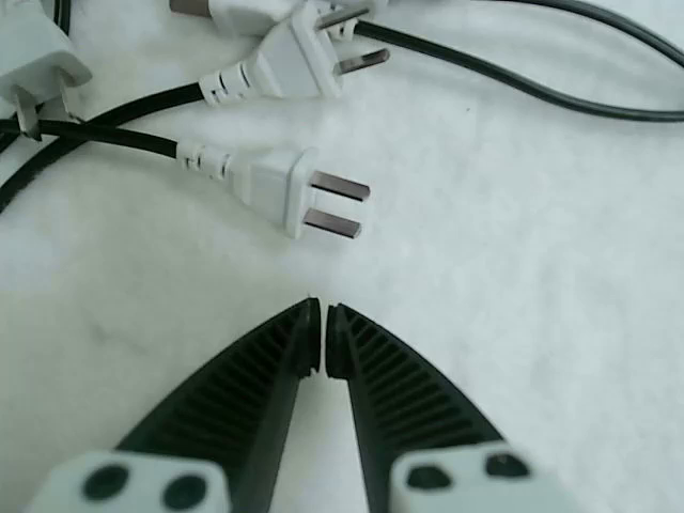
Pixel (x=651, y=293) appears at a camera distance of 0.13 meters.
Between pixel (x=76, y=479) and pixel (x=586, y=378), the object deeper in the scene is pixel (x=586, y=378).
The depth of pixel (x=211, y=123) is 0.14 meters.
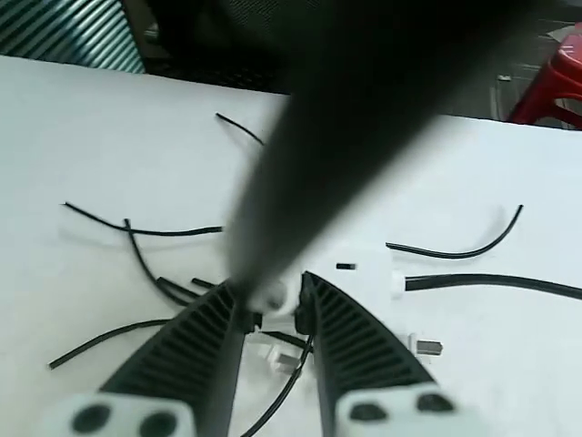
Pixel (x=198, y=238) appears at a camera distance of 0.34 meters.
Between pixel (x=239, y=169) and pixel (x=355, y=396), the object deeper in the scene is pixel (x=239, y=169).
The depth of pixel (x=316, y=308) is 0.11 meters.
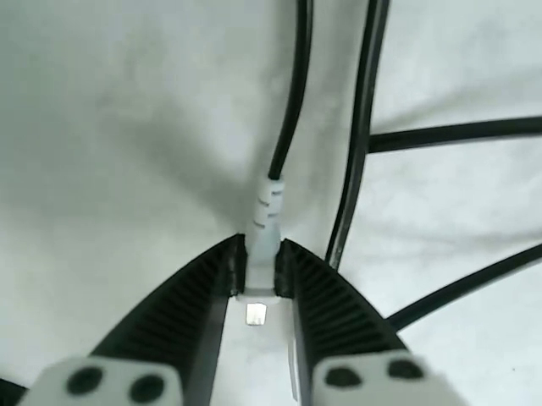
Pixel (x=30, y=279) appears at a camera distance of 0.15 meters.
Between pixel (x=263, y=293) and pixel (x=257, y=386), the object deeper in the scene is pixel (x=257, y=386).
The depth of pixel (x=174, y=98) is 0.10 meters.
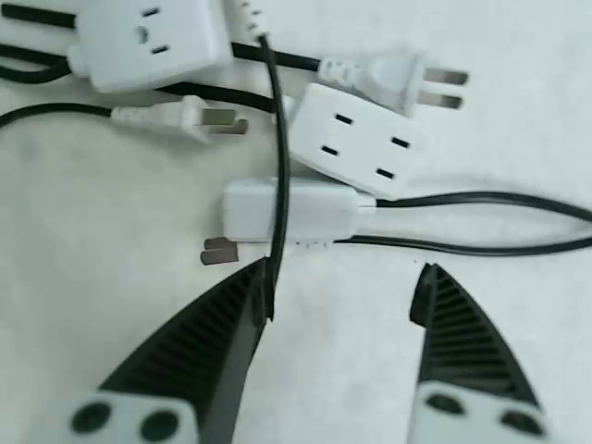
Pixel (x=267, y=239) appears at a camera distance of 0.16 meters.
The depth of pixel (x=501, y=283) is 0.18 meters.
